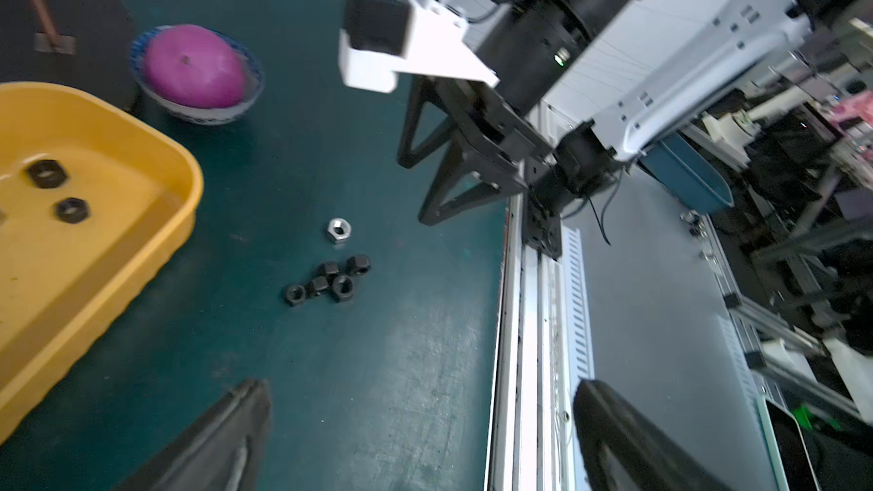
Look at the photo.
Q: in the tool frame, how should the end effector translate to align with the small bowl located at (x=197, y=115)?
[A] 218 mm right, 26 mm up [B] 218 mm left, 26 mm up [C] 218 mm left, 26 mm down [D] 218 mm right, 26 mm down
B
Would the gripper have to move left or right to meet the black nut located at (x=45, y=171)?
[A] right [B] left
B
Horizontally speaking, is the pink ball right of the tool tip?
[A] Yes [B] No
B
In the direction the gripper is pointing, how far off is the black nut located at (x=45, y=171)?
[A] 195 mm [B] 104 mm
A
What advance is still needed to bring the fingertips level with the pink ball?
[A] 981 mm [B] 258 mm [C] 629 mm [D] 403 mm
B
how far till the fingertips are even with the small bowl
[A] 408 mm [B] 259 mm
B
